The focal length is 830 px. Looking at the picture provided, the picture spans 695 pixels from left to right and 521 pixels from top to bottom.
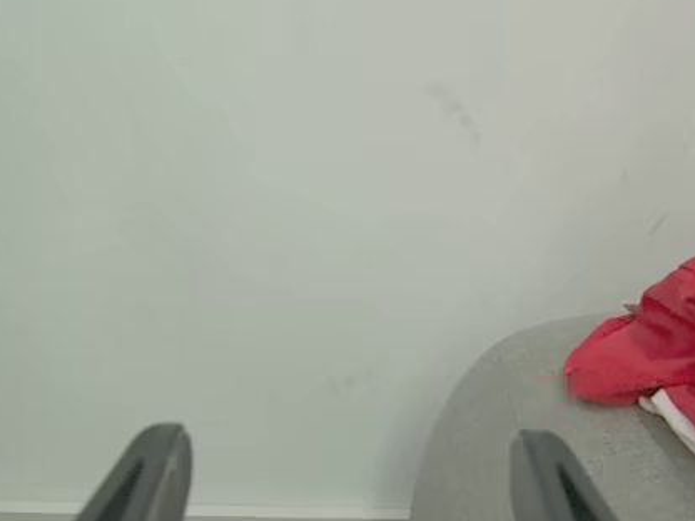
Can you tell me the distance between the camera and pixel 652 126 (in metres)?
0.60

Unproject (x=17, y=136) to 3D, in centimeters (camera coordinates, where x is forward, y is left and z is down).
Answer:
(60.4, 23.6, -8.7)

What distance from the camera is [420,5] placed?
57.1cm

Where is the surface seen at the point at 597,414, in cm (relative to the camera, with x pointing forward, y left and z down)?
(39.0, -12.1, 7.5)

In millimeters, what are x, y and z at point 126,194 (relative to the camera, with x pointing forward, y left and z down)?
(620, 165, -47)

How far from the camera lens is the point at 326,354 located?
0.67 metres

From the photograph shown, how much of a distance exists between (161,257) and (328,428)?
0.662 feet

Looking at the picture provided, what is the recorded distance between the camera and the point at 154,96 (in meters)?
0.59

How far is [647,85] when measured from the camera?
589 millimetres

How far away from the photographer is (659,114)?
0.59m

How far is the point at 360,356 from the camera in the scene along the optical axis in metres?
0.67

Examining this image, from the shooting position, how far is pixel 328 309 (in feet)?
2.15

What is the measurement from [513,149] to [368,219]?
11.7cm

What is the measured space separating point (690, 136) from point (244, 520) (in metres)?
0.49

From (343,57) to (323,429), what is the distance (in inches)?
12.03

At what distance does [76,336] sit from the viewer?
0.66 meters
